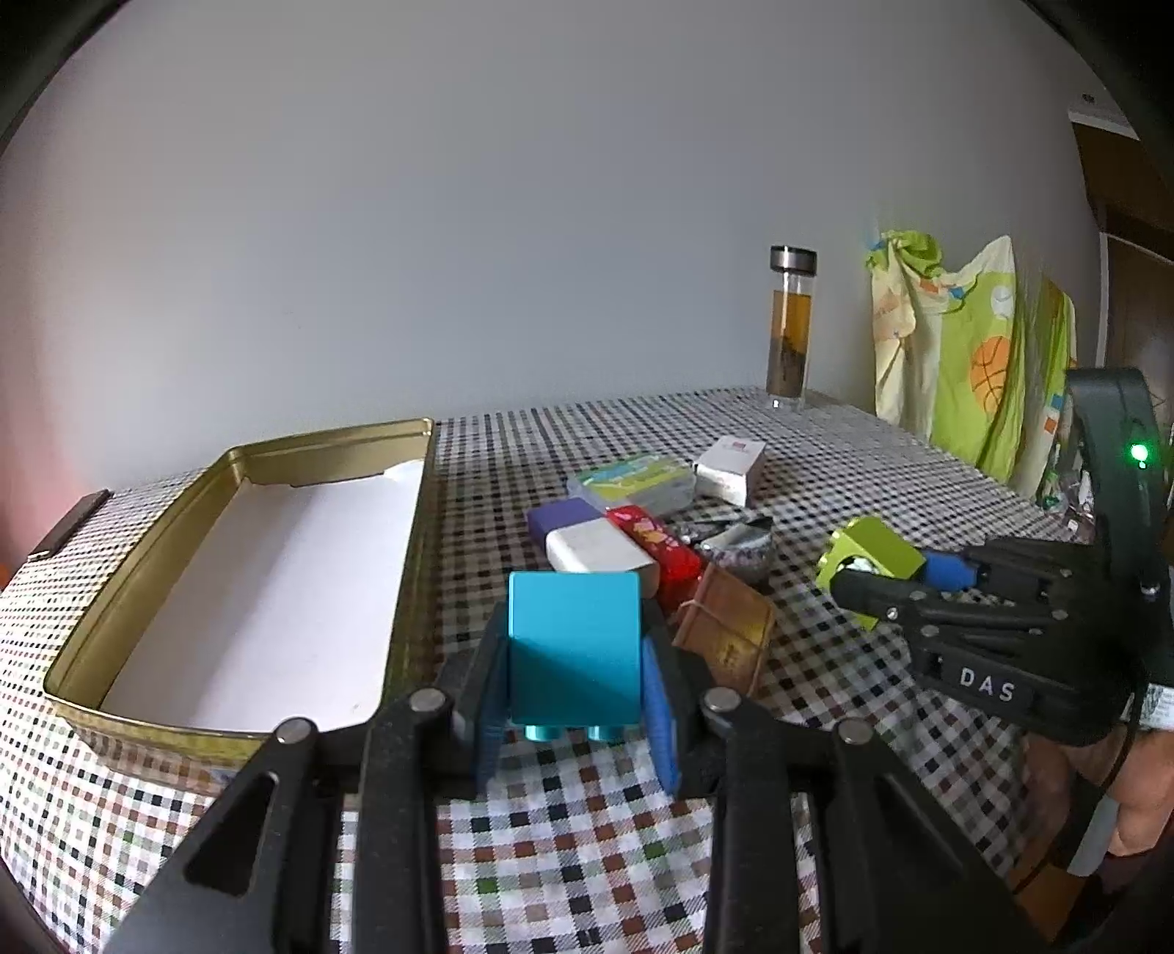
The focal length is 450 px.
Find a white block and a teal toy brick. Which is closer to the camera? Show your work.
White block: at (580, 548), depth ≈ 20.7 cm
Teal toy brick: at (572, 624), depth ≈ 10.1 cm
Comparison: 10.1 < 20.7
Closer: teal toy brick
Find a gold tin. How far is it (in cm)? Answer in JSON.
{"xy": [275, 461], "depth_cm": 33.2}
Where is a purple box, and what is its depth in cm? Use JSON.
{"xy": [552, 511], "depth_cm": 27.3}
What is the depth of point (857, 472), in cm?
36.3
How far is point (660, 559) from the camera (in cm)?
21.0
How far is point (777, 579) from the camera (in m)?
0.236
